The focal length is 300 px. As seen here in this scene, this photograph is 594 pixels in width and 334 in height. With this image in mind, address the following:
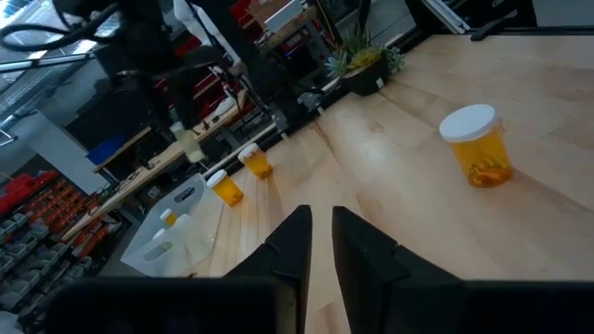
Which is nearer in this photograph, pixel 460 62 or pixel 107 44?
pixel 107 44

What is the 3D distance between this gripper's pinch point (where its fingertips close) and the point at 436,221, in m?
0.212

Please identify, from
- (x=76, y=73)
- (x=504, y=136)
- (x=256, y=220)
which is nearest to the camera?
(x=504, y=136)

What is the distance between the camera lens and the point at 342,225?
88mm

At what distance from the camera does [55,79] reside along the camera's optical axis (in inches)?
163.50

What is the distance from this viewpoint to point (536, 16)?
0.478m

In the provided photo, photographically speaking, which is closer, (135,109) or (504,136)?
(504,136)

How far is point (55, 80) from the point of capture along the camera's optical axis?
13.618 feet

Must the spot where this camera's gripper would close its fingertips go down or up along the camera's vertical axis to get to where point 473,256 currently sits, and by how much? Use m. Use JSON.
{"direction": "down", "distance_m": 0.049}

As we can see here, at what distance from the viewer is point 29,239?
3369 millimetres

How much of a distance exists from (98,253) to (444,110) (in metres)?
4.223

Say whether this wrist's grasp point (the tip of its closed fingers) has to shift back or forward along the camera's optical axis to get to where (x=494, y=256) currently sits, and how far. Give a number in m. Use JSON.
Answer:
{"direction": "forward", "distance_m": 0.116}

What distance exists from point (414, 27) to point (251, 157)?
0.506 m

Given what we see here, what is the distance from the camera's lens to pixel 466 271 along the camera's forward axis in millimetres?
230

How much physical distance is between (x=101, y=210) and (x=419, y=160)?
9.271 ft

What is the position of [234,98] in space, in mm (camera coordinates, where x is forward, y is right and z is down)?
(2460, -533, -587)

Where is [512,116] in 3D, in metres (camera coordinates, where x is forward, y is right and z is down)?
(0.331, 0.237, -0.060)

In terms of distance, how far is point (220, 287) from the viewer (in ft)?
0.116

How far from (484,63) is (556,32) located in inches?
3.46

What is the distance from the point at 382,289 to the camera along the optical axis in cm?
6.1

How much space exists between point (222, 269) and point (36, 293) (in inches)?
157.79

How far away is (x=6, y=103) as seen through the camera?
4056 millimetres

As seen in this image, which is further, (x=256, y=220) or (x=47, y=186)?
(x=47, y=186)

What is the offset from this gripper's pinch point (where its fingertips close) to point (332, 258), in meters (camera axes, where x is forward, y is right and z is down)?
(0.217, 0.026, 0.077)

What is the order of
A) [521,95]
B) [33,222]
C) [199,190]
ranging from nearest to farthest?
[521,95], [199,190], [33,222]

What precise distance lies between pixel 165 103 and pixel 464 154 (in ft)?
1.264

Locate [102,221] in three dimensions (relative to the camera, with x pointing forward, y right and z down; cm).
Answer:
(362.7, -239.8, 61.9)
